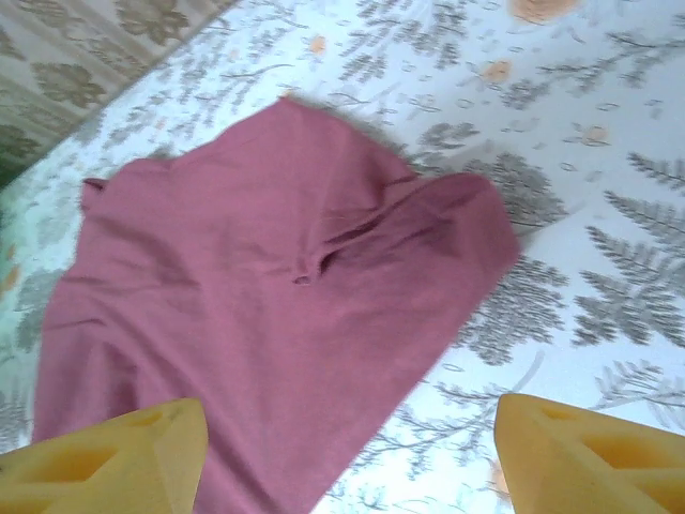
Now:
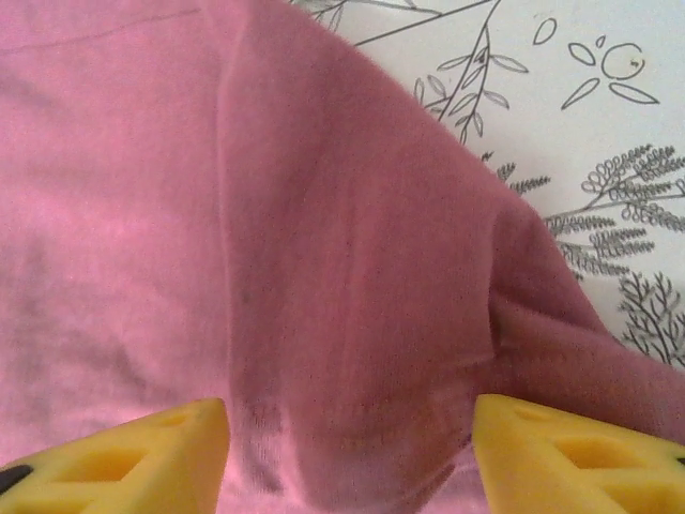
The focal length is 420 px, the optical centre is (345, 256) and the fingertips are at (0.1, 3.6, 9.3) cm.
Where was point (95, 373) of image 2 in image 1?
[247, 252]
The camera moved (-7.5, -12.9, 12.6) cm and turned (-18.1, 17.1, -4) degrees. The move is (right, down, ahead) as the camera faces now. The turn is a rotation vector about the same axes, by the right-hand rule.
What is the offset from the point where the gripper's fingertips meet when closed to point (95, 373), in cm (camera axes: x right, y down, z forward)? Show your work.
Match in image 1: (247, 252)
Lens distortion: small
Corrected for the turn = (247, 252) rotated by (18.1, -17.1, 4) degrees = (94, 90)
Shift in y = 90 − 373 = -283 px
Pixels from centre = 90 − 256 = -166 px
Depth = (focal length × move down − pixels from centre × move ahead) ÷ shift = (420 × (-12.9) − (-166) × 12.6) ÷ (-283) = (-5418 − (-2091.6)) ÷ (-283) = -3326.4 ÷ (-283) = 11.8 cm
Right of the camera = (x − centre x) × depth ÷ focal length = (95 − 345) × 11.8 ÷ 420 = -7.0 cm
Down from the camera = (y − centre y) × depth ÷ focal length = (373 − 256) × 11.8 ÷ 420 = 3.3 cm
Offset = (right, down, depth) − fingertips = (-7.0, 3.3, 11.8) − (0.1, 3.6, 9.3) = (-7.1, -0.3, 2.5) cm
If I closed now, would that point be between the fingertips? no
